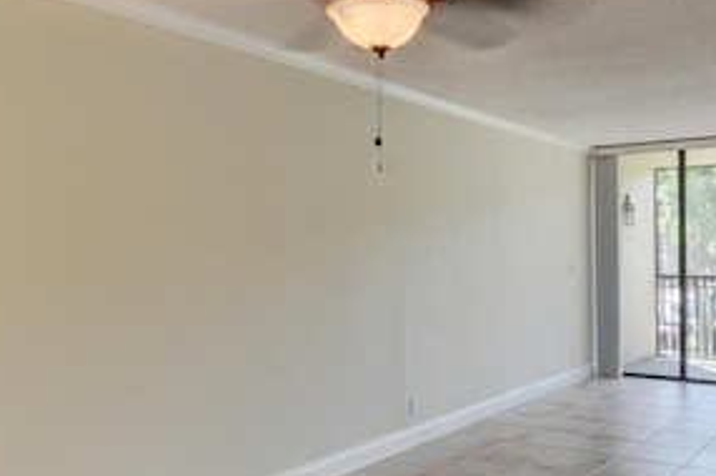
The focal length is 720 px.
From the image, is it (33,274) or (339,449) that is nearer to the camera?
(33,274)

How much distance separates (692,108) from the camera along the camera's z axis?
4.94m

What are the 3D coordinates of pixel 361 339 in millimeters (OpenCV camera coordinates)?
(50, 605, 4309)

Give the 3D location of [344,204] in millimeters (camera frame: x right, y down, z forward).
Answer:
(-49, -190, 4223)

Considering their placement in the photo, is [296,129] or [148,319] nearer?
[148,319]

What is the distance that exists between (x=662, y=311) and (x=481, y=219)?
361cm

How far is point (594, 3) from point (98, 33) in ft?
6.72

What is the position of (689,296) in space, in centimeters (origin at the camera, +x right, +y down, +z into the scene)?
(342, 61, 691)

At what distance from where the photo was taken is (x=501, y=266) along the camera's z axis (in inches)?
221

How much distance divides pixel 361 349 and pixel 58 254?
1.82 m

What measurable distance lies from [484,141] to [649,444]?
99.0 inches

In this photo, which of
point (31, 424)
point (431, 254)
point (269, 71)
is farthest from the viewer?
point (431, 254)

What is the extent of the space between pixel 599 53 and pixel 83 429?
9.76 feet

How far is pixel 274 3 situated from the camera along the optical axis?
3.17 metres

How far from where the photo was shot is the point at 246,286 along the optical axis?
3696 millimetres

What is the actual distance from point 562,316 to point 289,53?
3.83 m

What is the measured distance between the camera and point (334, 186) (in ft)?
13.7

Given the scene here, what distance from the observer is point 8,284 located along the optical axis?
2917mm

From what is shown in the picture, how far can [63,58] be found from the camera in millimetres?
3099

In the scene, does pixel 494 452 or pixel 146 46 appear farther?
pixel 494 452

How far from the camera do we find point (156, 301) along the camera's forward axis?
11.0 feet

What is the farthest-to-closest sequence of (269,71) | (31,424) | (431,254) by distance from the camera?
(431,254) > (269,71) > (31,424)

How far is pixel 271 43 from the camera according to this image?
12.4 feet
